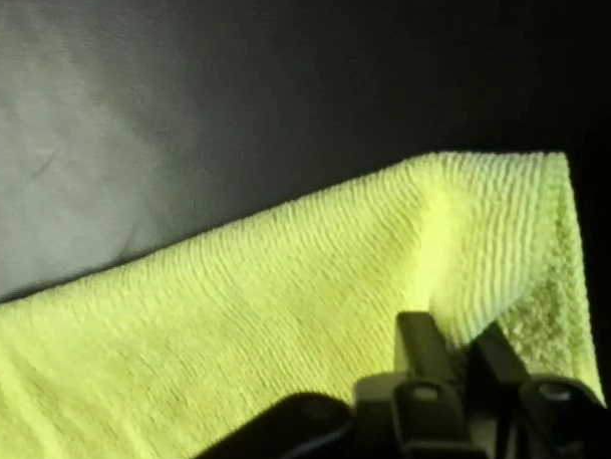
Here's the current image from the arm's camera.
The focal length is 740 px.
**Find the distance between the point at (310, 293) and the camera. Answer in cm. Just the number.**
19.6

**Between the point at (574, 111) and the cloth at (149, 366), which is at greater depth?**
cloth at (149, 366)

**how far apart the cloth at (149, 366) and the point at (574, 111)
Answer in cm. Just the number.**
13.7

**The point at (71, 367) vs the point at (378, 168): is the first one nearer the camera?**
No.

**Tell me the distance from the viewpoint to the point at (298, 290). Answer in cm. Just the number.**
19.7

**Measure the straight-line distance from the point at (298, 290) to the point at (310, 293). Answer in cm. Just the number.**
0.3

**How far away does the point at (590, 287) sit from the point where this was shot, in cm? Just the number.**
18.2

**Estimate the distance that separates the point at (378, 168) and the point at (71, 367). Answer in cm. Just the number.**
11.4

